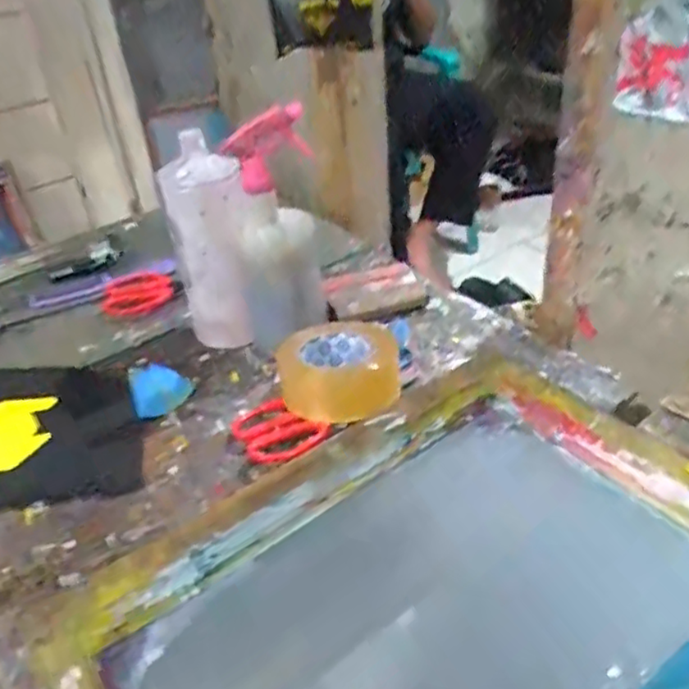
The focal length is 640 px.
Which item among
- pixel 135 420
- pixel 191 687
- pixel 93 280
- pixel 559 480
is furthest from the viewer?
pixel 93 280

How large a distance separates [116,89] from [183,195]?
1138mm

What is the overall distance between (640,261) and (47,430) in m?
0.625

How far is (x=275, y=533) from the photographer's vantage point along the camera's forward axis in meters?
0.500

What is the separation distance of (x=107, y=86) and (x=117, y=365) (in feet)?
3.446

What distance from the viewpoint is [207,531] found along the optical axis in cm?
47.6

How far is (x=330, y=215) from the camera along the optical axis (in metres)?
1.065

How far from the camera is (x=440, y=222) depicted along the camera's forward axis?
7.003 feet

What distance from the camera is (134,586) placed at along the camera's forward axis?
0.439 metres

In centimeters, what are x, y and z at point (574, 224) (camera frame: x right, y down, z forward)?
(25.2, -13.1, 70.4)

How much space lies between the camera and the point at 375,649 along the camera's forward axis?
485mm

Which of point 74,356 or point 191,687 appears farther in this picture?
point 74,356

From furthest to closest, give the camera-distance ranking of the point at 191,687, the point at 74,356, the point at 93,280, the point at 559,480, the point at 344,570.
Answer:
the point at 93,280 > the point at 74,356 > the point at 559,480 > the point at 344,570 > the point at 191,687

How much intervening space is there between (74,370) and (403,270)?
0.405 meters

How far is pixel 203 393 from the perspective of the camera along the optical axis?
2.217 feet

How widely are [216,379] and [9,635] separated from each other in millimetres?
309

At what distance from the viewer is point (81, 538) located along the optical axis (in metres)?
0.532

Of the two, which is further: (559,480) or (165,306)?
(165,306)

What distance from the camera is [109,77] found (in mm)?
1487

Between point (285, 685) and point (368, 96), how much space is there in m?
0.843

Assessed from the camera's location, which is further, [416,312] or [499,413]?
[416,312]

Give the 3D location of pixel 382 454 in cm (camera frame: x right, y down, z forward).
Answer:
(3.3, 9.5, 55.2)

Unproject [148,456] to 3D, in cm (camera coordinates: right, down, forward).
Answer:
(-18.3, 10.4, 59.8)
